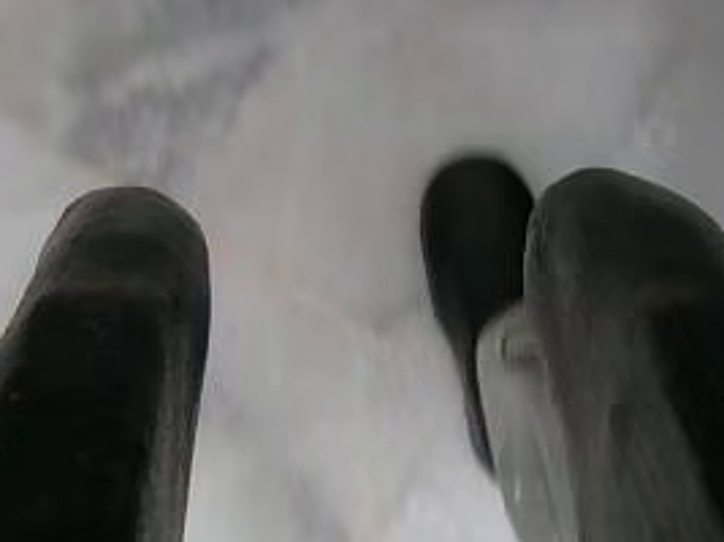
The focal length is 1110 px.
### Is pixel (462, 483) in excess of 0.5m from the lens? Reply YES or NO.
YES

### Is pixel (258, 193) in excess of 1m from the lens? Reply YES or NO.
NO

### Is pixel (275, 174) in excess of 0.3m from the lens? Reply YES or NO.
YES

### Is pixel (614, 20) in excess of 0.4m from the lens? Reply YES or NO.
YES

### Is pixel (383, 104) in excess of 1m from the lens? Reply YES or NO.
NO

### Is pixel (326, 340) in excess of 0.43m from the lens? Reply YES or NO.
YES

